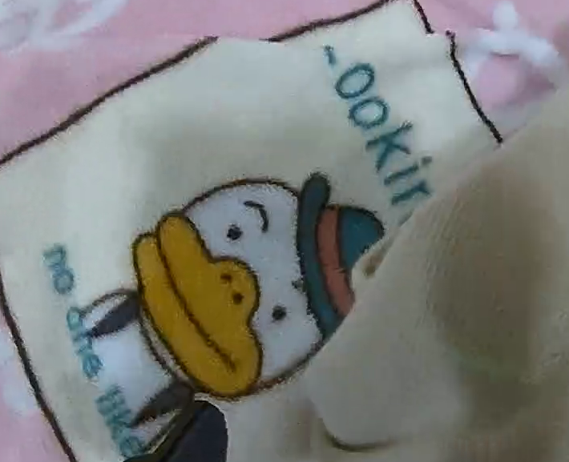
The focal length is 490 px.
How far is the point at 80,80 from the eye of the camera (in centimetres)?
15.7

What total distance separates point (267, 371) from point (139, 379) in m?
0.042

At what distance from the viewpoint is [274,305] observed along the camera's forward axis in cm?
15.3

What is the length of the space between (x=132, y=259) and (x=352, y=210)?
2.90 inches

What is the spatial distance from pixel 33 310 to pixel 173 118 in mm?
78

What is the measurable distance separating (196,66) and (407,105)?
0.250 ft

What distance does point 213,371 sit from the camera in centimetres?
14.8

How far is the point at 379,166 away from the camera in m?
0.162

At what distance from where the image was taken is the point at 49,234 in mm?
151

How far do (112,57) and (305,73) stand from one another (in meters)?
0.070

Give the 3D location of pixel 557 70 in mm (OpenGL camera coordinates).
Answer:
(110, 71, -173)

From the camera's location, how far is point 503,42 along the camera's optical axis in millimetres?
173

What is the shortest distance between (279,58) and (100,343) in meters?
0.112

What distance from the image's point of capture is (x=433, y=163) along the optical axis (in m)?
0.164

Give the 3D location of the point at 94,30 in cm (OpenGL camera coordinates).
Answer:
(-7.4, 7.2, -15.9)

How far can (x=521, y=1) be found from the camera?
17.6cm

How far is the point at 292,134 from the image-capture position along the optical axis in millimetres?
161

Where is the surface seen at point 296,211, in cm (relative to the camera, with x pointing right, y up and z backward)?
(0.4, 0.6, -15.8)
